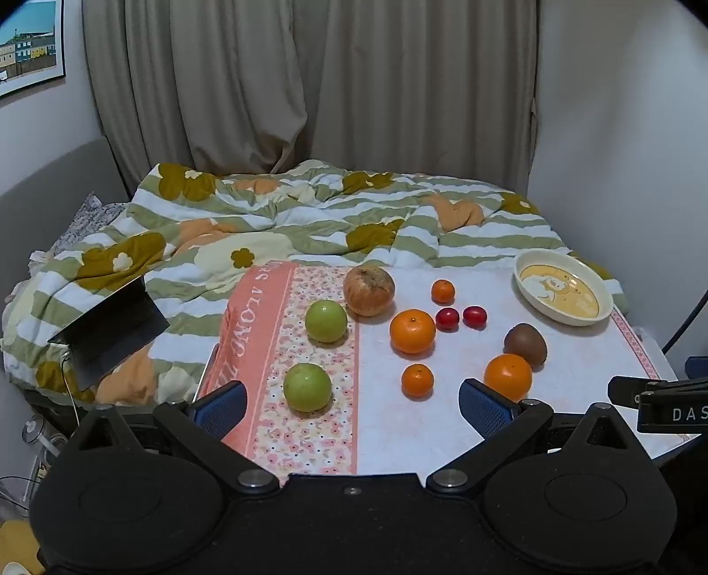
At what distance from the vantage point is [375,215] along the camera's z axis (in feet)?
3.544

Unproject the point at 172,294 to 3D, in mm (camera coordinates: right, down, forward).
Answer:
(-492, -38, 806)

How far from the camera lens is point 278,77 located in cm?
112.0

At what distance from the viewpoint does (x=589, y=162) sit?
0.932 m

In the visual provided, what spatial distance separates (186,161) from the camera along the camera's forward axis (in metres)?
1.362

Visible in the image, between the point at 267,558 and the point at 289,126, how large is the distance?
1.489m

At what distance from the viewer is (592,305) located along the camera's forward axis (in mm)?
475

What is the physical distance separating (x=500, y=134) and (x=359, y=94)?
28.58 inches

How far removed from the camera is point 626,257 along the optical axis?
0.821 m

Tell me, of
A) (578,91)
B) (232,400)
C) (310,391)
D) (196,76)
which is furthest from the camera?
(196,76)

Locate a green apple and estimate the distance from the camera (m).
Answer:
[308, 387], 0.334 m

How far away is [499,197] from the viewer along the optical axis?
3.984 feet

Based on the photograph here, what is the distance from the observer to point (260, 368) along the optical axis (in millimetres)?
400

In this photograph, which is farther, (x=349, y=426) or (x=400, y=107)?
(x=400, y=107)

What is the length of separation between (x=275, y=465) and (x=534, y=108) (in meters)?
1.672

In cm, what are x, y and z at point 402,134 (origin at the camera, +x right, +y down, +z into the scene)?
(23.7, -83.7, 142.1)

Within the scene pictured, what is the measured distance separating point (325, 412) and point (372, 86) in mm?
1447

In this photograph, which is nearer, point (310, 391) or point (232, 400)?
point (232, 400)
